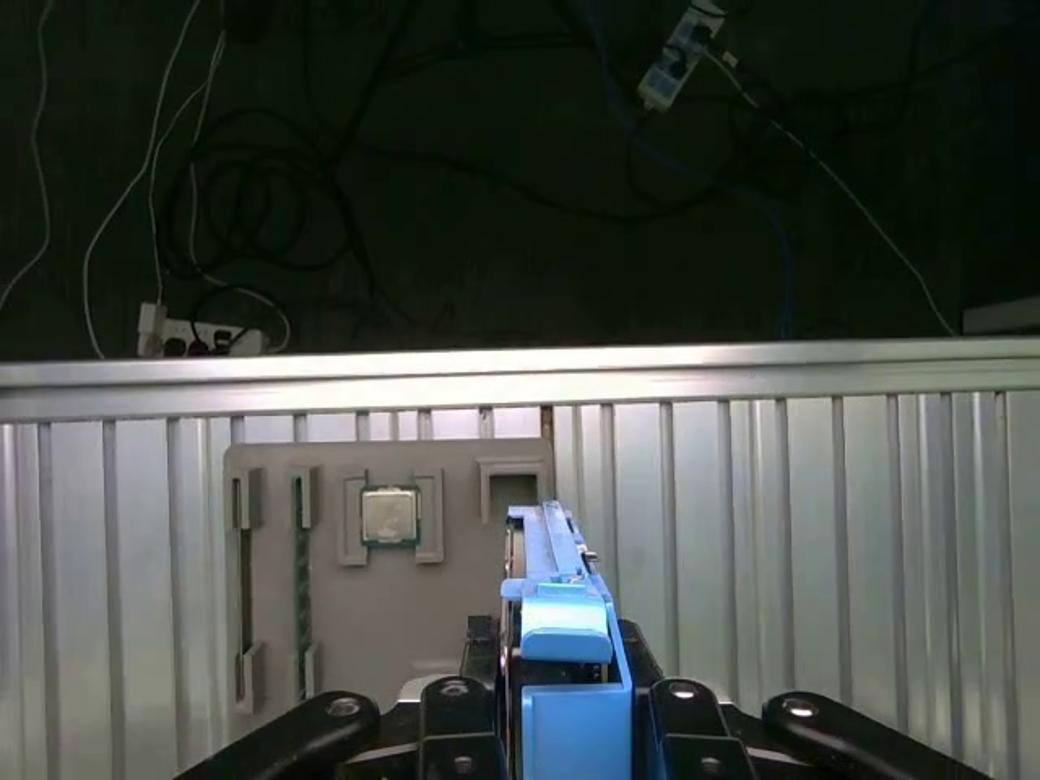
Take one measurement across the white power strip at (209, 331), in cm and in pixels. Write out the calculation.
True size ≈ 22.2 cm
Endpoints: (138, 331), (262, 331)
Apparent size = 262 - 138 = 124 px
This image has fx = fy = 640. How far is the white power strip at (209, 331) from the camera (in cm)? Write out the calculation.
Depth = focal length × true size / apparent size = 640 × 22.2 / 124 = 114.6 cm
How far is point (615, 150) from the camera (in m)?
1.270
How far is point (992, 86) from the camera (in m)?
1.321
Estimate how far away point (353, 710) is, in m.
0.102
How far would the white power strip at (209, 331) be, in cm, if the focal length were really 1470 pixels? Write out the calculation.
Depth = focal length × true size / apparent size = 1470 × 22.2 / 124 = 263.2 cm
